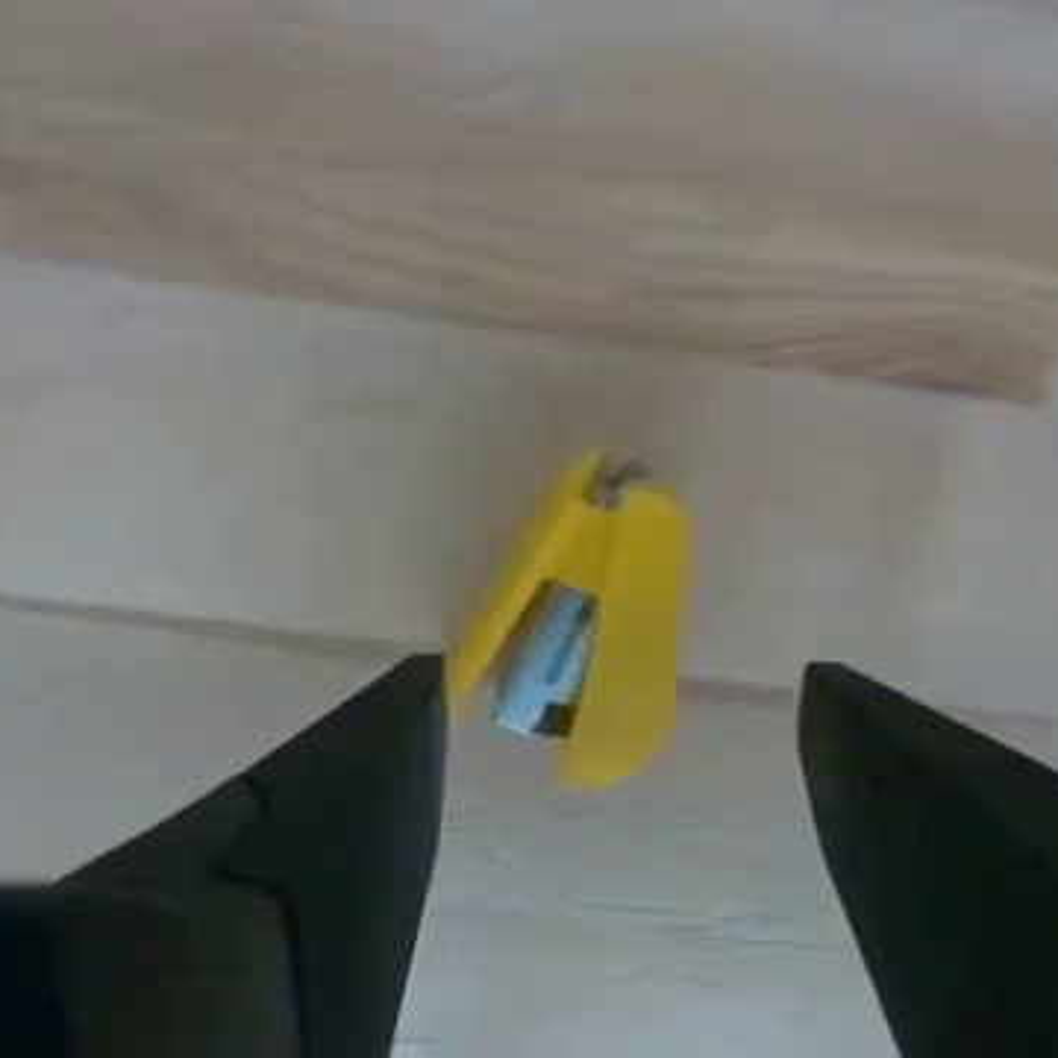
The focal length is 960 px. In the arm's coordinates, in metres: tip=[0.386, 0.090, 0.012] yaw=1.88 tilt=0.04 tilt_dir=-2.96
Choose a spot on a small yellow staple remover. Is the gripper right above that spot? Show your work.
Small yellow staple remover: at (580, 624)
Spot straight below the gripper: (622, 655)
Gap right in the image ≈ -0.006 m
Gap up in the image ≈ 0.004 m
Image right, in the arm's axes = (cos(yaw), sin(yaw)) = (cos(1.88), sin(1.88)) = (-0.304, 0.953)
Image up, in the arm's axes = (-sin(yaw), cos(yaw)) = (-0.953, -0.304)
Move = gap right · image right + gap up · image up = -0.006 · (-0.304, 0.953) + 0.004 · (-0.953, -0.304) = (-0.002, -0.007) m
Target = tip + move = (0.386, 0.090) + (-0.002, -0.007) = (0.384, 0.083) m
Distance to move = √((-0.002)² + (-0.007)²) = 0.007 m
Lined up (within 0.02 m)? 0.007 < 0.02, so yes
